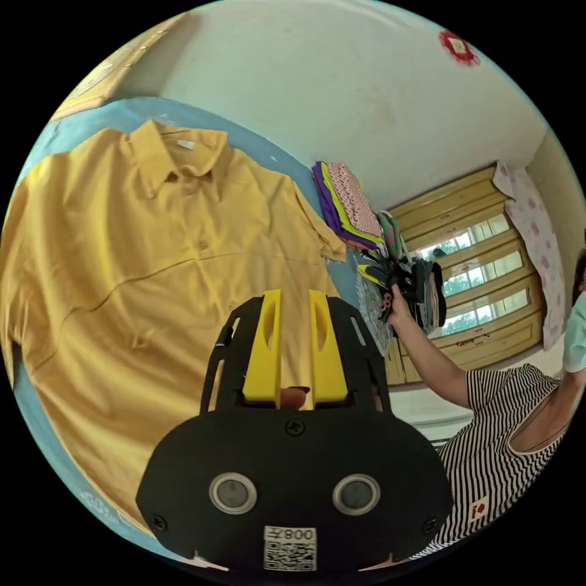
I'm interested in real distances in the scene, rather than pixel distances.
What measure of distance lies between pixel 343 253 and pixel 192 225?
1.665ft

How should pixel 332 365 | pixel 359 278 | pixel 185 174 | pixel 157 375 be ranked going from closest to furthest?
1. pixel 332 365
2. pixel 157 375
3. pixel 185 174
4. pixel 359 278

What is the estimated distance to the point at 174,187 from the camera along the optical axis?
7.60 inches

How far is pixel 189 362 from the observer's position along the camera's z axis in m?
0.164

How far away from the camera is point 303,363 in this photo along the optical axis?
29.7 cm

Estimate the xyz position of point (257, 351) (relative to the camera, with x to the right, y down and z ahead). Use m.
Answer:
(-0.017, 0.026, 0.077)

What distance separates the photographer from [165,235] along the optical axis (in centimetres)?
18.1

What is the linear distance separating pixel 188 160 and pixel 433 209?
5.741 ft

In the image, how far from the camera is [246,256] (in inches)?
10.78

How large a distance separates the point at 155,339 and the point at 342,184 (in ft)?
2.380

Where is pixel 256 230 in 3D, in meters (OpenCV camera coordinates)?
(-0.069, -0.122, 0.296)

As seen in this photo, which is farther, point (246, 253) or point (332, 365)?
point (246, 253)

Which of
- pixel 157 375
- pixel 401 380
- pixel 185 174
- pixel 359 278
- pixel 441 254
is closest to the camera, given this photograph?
pixel 157 375

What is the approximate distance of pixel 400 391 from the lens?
56.11 inches

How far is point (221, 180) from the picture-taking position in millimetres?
266

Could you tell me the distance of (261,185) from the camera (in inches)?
13.61

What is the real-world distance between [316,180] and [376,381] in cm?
73.0

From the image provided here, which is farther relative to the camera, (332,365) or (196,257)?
(196,257)

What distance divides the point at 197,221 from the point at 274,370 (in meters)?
0.250

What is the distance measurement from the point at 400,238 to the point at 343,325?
1312 mm

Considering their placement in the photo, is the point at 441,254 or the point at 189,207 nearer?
the point at 189,207

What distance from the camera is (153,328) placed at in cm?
14.3

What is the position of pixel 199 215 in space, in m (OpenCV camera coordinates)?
(-0.147, -0.126, 0.223)
